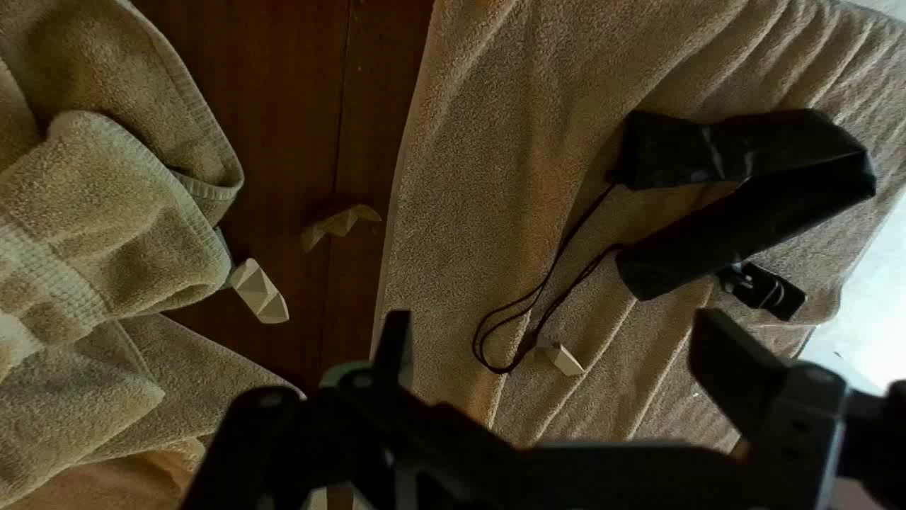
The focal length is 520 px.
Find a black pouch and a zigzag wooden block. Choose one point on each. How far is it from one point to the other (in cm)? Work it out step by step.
Black pouch: pixel (750, 191), depth ≈ 55.9 cm
Zigzag wooden block: pixel (341, 225), depth ≈ 46.9 cm
Offset across the image ≈ 42.2 cm
Depth offset = 55.9 − 46.9 = 9.0 cm
Distance = √(offset across the image² + depth offset²) = √(42.2² + 9.0²) = 43.1 cm
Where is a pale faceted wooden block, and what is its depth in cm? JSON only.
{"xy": [262, 291], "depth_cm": 48.4}
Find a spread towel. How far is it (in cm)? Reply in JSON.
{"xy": [488, 176], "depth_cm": 49.9}
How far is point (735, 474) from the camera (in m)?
0.08
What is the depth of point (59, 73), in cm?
35.9
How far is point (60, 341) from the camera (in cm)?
38.7
